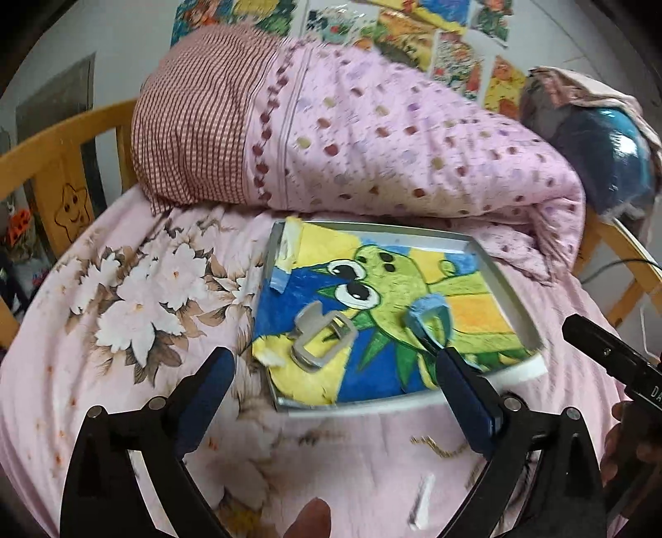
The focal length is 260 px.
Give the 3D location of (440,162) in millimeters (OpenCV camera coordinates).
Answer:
(157, -169, 316)

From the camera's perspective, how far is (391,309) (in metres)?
0.309

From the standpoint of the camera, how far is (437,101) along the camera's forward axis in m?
0.333

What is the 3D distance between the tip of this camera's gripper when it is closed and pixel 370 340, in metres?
0.150

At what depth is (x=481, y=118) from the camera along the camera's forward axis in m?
0.347

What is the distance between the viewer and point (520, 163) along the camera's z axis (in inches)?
11.72

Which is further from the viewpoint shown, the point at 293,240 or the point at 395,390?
the point at 293,240

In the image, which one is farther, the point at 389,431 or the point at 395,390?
the point at 395,390

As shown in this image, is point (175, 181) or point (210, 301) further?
point (175, 181)

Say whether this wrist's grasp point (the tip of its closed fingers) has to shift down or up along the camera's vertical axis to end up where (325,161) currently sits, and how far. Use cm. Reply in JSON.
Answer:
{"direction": "up", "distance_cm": 19.5}

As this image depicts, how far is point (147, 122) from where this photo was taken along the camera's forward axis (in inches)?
10.57

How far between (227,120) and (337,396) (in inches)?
14.92

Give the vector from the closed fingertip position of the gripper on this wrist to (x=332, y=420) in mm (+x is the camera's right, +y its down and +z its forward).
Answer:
(0, 91, 71)

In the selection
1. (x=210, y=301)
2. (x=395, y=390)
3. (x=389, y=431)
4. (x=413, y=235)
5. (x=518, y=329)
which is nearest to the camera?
(x=389, y=431)

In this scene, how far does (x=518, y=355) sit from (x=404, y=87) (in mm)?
447

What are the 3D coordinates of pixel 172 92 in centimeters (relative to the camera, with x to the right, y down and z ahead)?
(-25.7, -30.0, 26.5)

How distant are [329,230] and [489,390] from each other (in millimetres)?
321

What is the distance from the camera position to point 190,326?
0.801ft

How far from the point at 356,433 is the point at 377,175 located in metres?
0.316

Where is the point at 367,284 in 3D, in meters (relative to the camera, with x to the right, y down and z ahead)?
(0.046, 0.007, 0.334)

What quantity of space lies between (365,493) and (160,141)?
0.498 metres

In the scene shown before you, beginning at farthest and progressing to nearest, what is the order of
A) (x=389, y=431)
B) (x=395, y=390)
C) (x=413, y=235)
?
(x=413, y=235) → (x=395, y=390) → (x=389, y=431)

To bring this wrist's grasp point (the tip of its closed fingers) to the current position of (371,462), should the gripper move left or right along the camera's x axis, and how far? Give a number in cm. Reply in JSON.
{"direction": "right", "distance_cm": 3.4}

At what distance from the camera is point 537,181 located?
0.998ft

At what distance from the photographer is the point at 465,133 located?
31.8 centimetres

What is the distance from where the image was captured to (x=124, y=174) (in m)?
0.392
